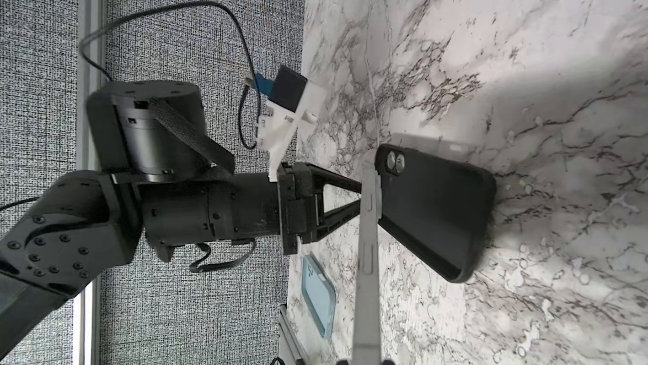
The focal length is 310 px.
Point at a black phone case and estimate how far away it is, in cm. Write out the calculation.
Pixel: (439, 195)
Endpoints: (415, 254), (441, 158)
Size in the image = √((441 − 415)² + (254 − 158)²) = 99 px
Real size ≈ 7.6 cm
Depth = focal length × real size ÷ size in the image = 310 × 7.6 ÷ 99 = 23.8 cm
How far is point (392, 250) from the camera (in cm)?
30.8
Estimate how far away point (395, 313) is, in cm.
29.7
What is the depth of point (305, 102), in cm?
26.6
